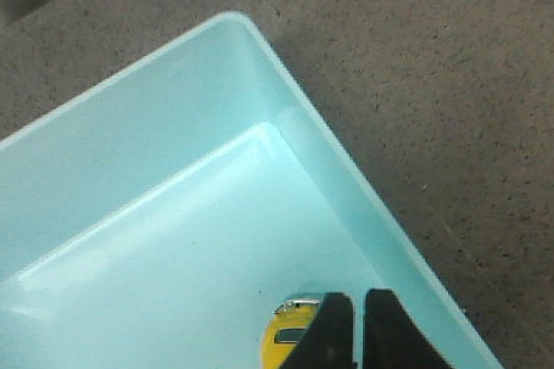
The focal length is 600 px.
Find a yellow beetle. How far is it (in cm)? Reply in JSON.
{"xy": [295, 314], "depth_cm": 33.3}
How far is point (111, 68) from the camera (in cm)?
42.6
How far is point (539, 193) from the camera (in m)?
0.38
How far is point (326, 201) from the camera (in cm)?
37.9
